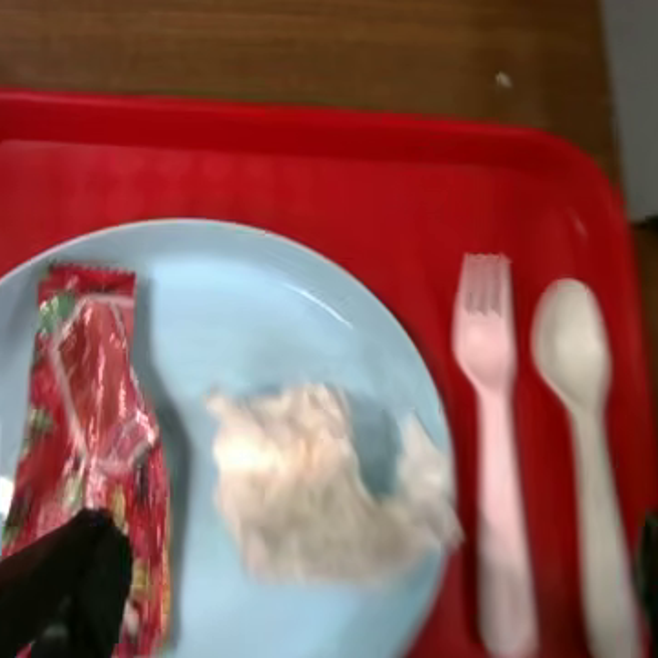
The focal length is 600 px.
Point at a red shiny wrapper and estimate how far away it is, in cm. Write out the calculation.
Pixel: (86, 430)
Endpoints: (19, 461), (163, 461)
Size in pixels = 163 − 19 = 144 px
True size ≈ 4.6 cm
Distance = focal length × true size / size in pixels = 600 × 4.6 / 144 = 19.2 cm
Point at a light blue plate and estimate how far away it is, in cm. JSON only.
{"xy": [275, 348], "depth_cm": 23.0}
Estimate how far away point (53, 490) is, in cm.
19.4
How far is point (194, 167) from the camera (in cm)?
23.9
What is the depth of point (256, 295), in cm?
23.0
